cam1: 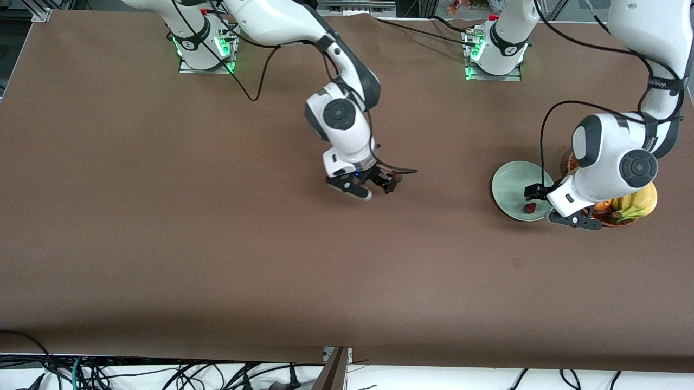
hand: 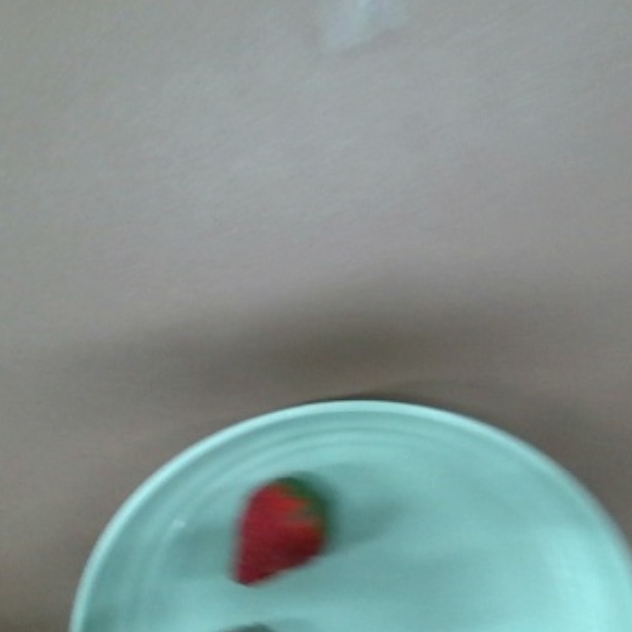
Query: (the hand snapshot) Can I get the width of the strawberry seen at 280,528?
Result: 28 mm
